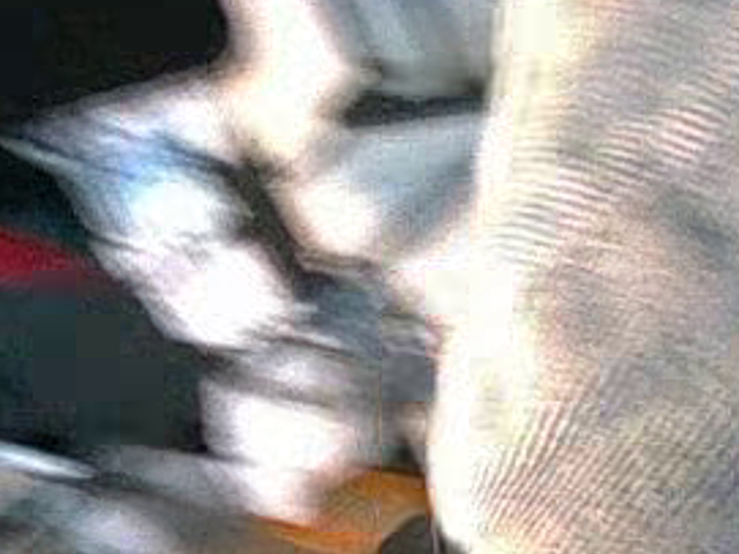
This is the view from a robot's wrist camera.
Q1. Less than 0.2 meters from the camera: is that where point (x=604, y=274) is? (Y/N)
A1. Y

Q2. Check whether the distance from the camera to point (x=734, y=353) is below 0.06 meters. (Y/N)
A2. N

Q3. Give me the range from the camera to point (x=680, y=200). [m]
A3. 0.090

